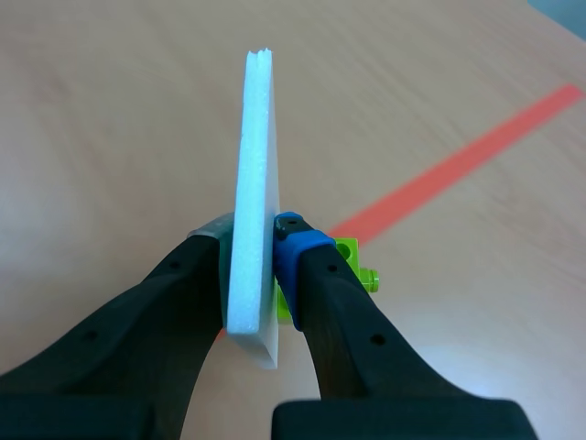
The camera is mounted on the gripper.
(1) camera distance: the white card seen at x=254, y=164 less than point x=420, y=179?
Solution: Yep.
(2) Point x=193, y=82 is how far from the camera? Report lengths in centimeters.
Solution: 29.6 cm.
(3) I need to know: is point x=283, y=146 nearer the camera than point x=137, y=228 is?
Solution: Nope.
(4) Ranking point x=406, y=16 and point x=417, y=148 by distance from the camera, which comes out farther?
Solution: Point x=406, y=16.
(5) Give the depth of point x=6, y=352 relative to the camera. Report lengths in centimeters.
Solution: 17.8 cm.
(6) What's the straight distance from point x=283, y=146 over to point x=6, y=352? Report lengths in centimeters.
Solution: 20.7 cm.
